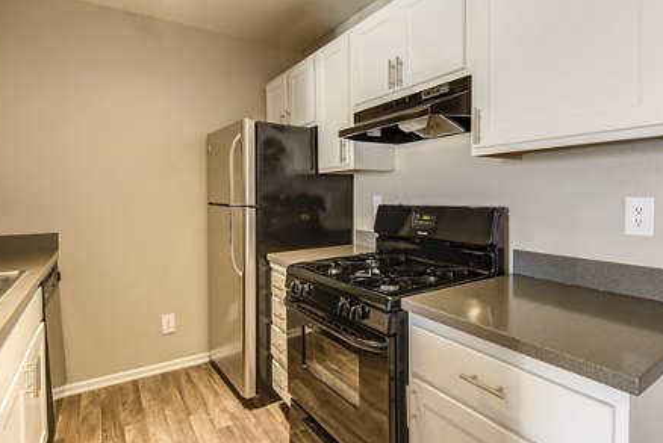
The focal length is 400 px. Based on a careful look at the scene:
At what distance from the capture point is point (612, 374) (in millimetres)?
804

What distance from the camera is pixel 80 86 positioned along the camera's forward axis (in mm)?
2651

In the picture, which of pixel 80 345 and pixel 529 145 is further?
pixel 80 345

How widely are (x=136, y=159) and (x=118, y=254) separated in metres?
0.66

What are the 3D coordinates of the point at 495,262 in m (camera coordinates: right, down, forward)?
(0.71, 0.17, 1.67)

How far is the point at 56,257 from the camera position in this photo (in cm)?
251

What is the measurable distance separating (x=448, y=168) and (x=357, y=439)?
129 centimetres

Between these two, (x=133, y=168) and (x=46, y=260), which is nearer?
(x=46, y=260)

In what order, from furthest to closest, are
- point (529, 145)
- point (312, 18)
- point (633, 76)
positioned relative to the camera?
point (312, 18) → point (529, 145) → point (633, 76)

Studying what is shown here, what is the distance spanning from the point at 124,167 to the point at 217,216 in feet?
2.36

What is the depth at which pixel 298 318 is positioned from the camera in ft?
6.37

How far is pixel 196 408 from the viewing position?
2.53 metres

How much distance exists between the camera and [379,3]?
243 cm

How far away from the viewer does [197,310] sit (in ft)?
10.2

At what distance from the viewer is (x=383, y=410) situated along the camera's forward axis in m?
1.42

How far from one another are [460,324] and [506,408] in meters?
0.23

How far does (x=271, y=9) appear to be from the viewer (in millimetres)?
2630

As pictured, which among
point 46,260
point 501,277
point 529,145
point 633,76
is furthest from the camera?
point 46,260

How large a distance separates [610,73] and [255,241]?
76.0 inches

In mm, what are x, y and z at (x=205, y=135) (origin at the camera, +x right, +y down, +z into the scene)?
(-947, -662, 3035)

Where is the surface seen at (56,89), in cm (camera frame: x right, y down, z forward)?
(-173, -84, 259)

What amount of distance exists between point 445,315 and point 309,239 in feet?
4.89

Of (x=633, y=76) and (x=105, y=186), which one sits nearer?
(x=633, y=76)
